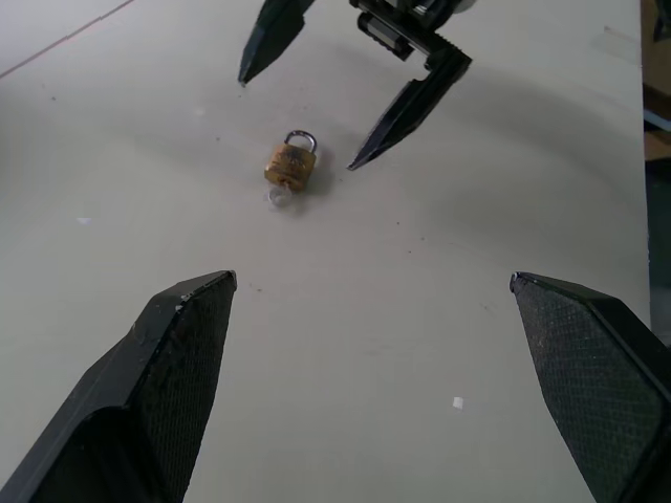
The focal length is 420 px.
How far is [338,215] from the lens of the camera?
222mm

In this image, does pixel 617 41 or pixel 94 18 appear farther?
pixel 617 41

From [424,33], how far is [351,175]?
0.084m

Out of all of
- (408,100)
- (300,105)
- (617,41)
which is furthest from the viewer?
(617,41)

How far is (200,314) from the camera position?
78mm

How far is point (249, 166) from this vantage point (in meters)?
0.227

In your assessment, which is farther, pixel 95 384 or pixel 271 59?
pixel 271 59

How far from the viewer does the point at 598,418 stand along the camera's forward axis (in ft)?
0.226

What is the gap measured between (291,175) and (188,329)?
0.161 metres

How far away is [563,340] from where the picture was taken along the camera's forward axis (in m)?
0.079

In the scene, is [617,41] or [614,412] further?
[617,41]

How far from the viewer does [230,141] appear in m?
0.232

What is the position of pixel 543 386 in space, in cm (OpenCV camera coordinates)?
(4.5, 2.8, 8.8)

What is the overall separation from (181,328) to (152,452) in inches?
0.76

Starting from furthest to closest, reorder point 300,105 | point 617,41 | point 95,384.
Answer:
point 617,41
point 300,105
point 95,384

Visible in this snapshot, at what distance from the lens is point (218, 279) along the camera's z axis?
0.301 feet

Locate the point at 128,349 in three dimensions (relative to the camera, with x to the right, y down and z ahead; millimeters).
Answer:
(-32, 15, 65)

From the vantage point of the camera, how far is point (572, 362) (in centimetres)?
7.6

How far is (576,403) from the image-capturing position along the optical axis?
7.5 centimetres

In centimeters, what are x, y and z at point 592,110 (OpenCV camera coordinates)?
(20.8, -11.6, 32.9)

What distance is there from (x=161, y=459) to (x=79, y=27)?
297mm

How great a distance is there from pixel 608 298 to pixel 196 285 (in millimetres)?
79
